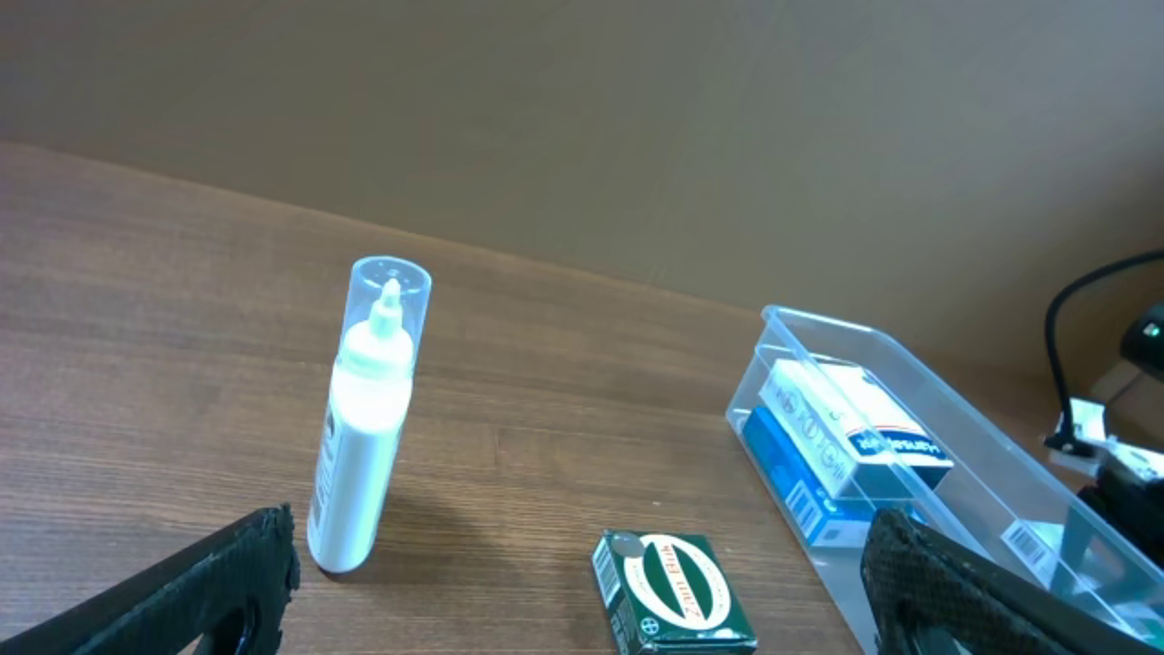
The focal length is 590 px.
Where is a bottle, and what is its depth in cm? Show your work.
Position in the image: (370, 397)
Opposite edges: (327, 408), (402, 422)
Size in pixels = sqrt((402 - 327)^2 + (422 - 408)^2) = 76 px
Actual size: about 2.8 cm
Depth = focal length * actual size / size in pixels = 590 * 2.8 / 76 = 21.7 cm
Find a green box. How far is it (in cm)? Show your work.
Position in the image: (664, 590)
Opposite edges: (601, 592), (733, 592)
Size in pixels = 733 - 601 = 132 px
Actual size: about 6.6 cm
Depth = focal length * actual size / size in pixels = 590 * 6.6 / 132 = 29.5 cm
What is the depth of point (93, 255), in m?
0.40
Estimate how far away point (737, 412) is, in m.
0.47
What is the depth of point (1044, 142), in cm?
65.1
